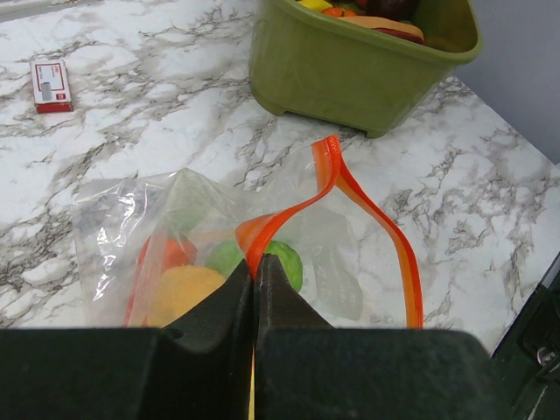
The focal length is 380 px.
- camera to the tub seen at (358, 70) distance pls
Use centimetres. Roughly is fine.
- 44 centimeters
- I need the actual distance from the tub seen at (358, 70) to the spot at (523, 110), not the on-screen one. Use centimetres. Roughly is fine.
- 44 centimeters
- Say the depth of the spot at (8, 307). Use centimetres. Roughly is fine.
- 33 centimeters
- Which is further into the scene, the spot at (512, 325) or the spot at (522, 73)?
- the spot at (522, 73)
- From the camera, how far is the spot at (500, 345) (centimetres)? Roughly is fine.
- 45 centimeters
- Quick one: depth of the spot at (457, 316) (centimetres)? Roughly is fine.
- 45 centimeters
